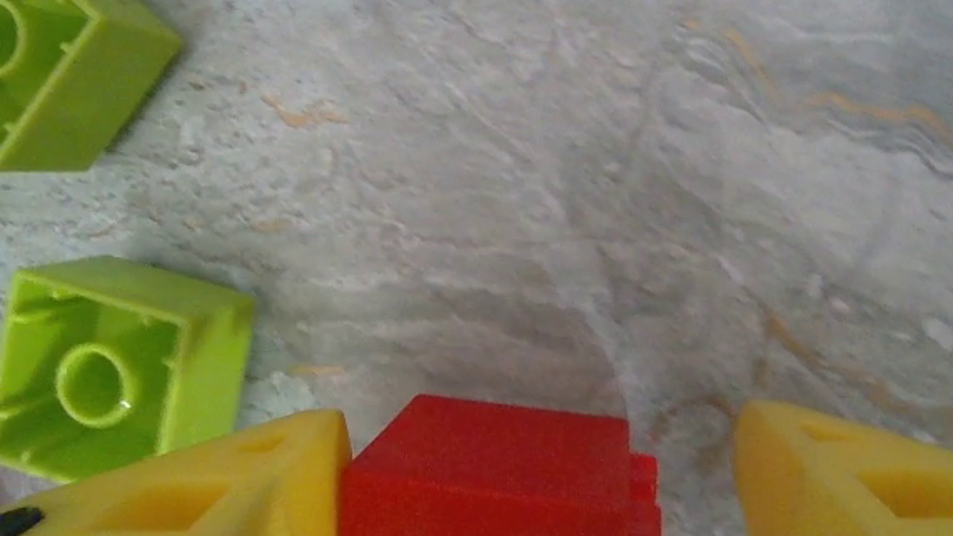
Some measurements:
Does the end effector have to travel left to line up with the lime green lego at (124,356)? yep
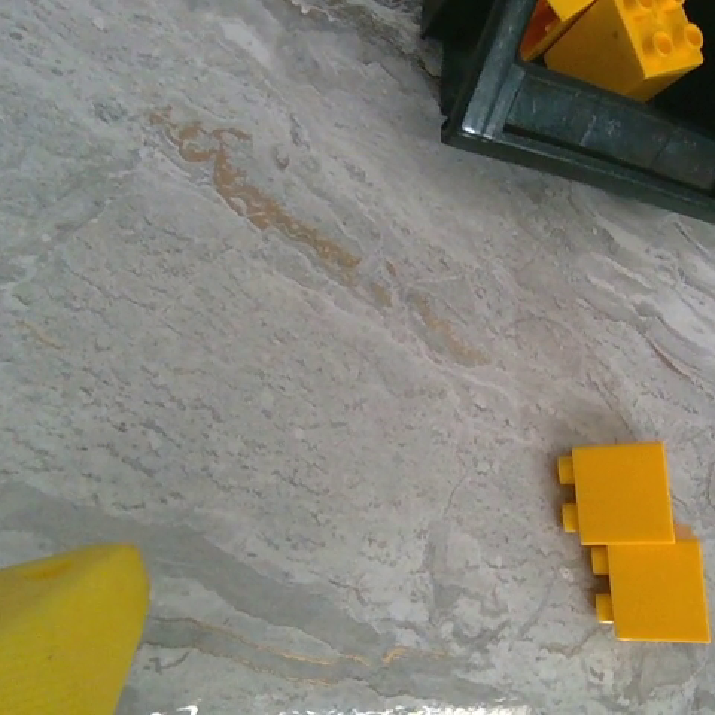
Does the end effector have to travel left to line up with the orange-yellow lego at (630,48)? nope
